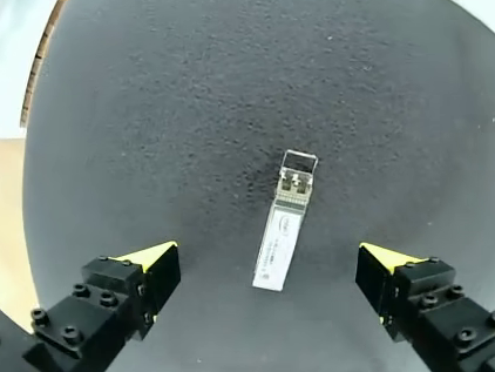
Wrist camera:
Judging by the image, how wide do you think the optical module at x=285, y=223 is?
Answer:
About 1.5 cm
